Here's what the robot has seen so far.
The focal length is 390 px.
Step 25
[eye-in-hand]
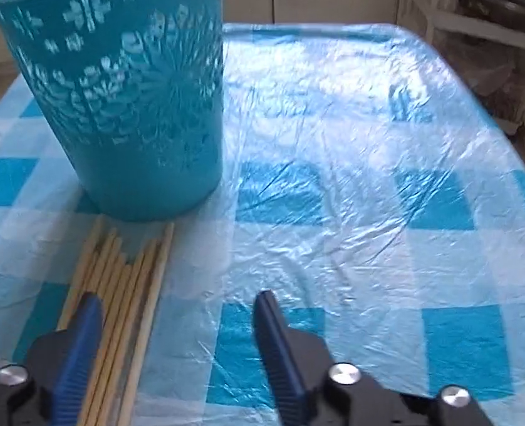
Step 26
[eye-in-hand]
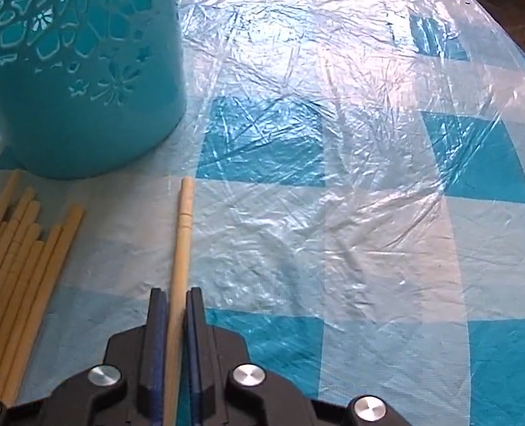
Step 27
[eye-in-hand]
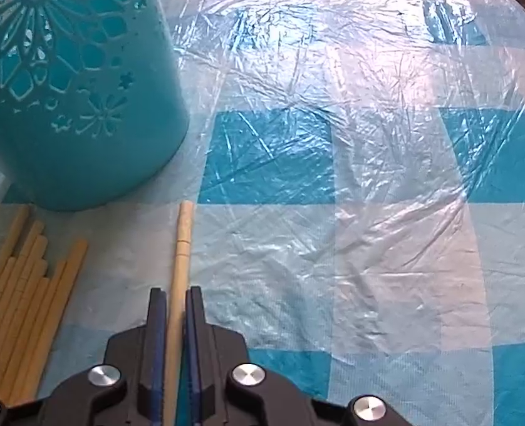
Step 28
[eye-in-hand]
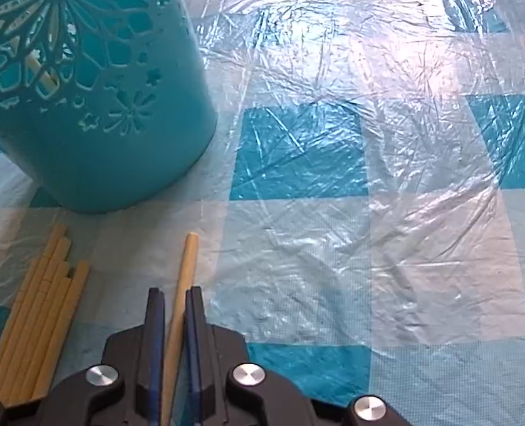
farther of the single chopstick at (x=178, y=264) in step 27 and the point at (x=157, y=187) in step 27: The point at (x=157, y=187) in step 27
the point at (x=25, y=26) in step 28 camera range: 8.4cm
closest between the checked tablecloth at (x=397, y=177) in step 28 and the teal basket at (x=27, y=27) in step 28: The teal basket
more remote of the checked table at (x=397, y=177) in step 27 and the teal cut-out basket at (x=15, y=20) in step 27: The checked table
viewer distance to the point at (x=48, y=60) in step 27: 9.8cm
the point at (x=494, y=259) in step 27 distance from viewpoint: 12.3cm
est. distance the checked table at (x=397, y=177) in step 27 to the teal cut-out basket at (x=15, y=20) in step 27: 14.5cm
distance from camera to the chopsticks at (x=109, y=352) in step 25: 17.5cm
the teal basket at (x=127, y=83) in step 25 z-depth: 15.5cm
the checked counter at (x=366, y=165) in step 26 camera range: 16.7cm
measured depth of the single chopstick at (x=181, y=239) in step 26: 14.3cm
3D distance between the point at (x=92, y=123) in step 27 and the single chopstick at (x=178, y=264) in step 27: 6.1cm
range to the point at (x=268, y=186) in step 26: 16.0cm
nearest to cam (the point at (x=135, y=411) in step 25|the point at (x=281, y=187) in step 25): The point at (x=135, y=411) in step 25
